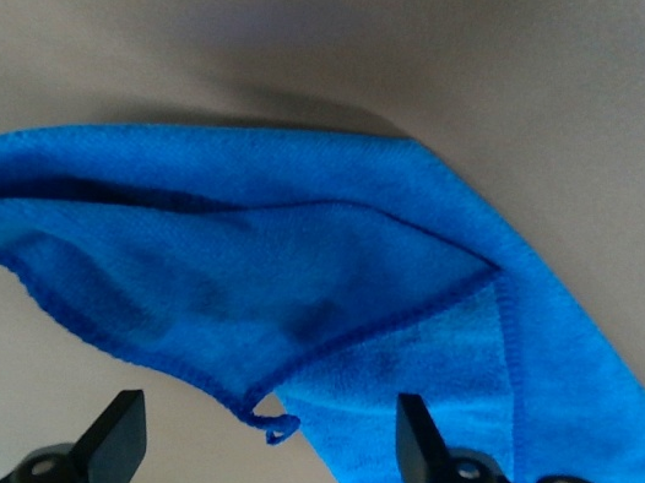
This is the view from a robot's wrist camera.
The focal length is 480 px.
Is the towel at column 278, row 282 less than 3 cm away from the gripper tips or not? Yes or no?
no

